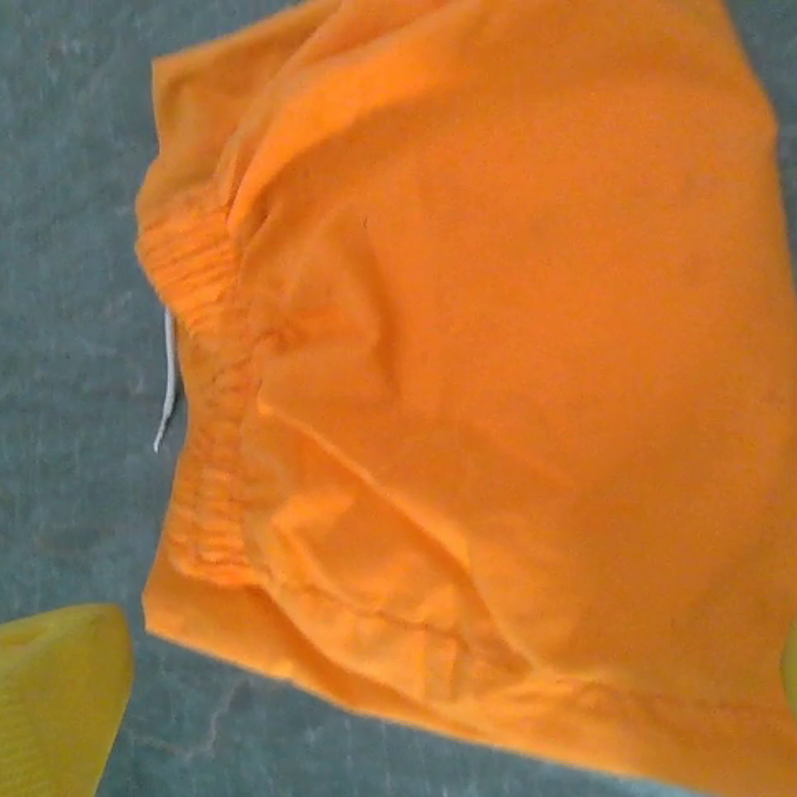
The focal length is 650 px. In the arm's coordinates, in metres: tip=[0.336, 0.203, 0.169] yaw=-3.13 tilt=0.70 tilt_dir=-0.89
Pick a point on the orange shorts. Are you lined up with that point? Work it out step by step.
Orange shorts: pixel (500, 488)
Where the gripper would land if it went straight down: (621, 545)
Gap right in the image ≈ -0.032 m
Gap up in the image ≈ 0.015 m
Image right, in the arm's axes = (cos(yaw), sin(yaw)) = (cos(-3.13), sin(-3.13)) = (-1.000, -0.012)
Image up, in the arm's axes = (-sin(yaw), cos(yaw)) = (0.012, -1.000)
Move = gap right * image right + gap up * image up = -0.032 * (-1.000, -0.012) + 0.015 * (0.012, -1.000) = (0.032, -0.015) m
New position = tip + move = (0.336, 0.203) + (0.032, -0.015) = (0.368, 0.188) m
Length of the move = sqrt(0.032^2 + (-0.015)^2) = 0.035 m
Lined up (within 0.02 m)? 0.035 >= 0.02, so no
